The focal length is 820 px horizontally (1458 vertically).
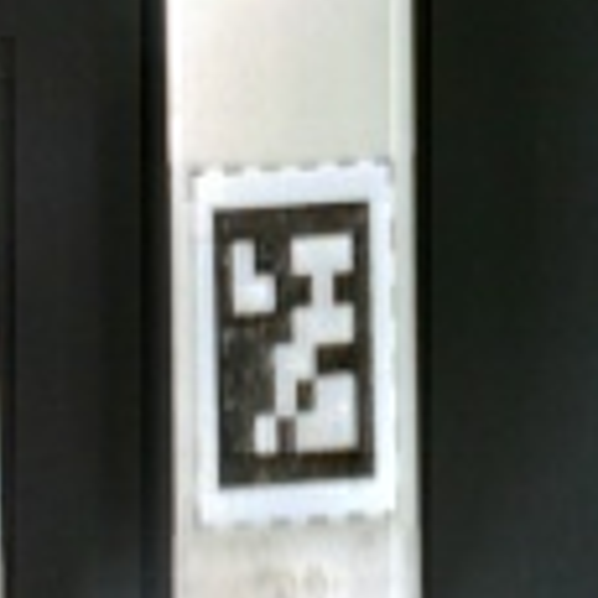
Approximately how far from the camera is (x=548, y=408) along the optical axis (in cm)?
12.9

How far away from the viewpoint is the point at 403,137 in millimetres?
101

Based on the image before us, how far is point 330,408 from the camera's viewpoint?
0.326 feet

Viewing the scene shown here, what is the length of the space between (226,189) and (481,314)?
0.049 m

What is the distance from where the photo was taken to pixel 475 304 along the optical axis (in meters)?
0.131

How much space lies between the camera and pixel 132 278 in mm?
132

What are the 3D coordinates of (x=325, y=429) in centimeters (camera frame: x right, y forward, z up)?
(0.3, 9.9, -0.9)

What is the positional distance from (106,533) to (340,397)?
0.159 feet

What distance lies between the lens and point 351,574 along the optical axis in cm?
9.8

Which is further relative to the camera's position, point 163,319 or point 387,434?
point 163,319

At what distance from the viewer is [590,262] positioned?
5.13 inches

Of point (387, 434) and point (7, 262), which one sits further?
point (7, 262)

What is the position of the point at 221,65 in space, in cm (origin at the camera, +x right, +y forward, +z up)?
(-0.9, 10.2, 1.6)

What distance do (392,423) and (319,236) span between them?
0.016 m

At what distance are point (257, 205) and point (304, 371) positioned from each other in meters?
0.013

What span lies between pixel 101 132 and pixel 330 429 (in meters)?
0.054

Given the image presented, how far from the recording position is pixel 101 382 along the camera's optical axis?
131 millimetres

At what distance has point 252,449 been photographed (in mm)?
100

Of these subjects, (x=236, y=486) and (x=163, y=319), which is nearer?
(x=236, y=486)

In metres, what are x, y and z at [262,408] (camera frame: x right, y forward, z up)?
(-0.004, 0.100, -0.007)
